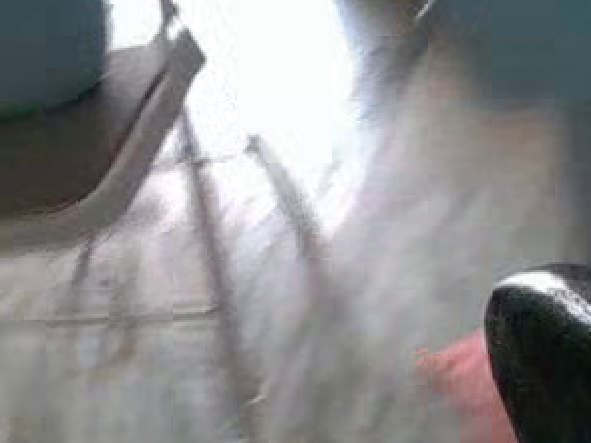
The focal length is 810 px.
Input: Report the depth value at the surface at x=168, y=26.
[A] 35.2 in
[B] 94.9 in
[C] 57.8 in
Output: [A]
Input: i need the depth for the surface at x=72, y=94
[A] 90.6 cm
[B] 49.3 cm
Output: [A]
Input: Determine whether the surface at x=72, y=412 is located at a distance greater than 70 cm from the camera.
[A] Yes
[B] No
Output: [A]
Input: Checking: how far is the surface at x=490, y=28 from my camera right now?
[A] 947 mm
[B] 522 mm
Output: [B]
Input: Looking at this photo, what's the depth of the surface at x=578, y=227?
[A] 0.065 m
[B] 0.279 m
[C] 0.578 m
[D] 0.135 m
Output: [C]
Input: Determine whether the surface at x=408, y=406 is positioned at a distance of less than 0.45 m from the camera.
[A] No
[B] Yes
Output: [A]
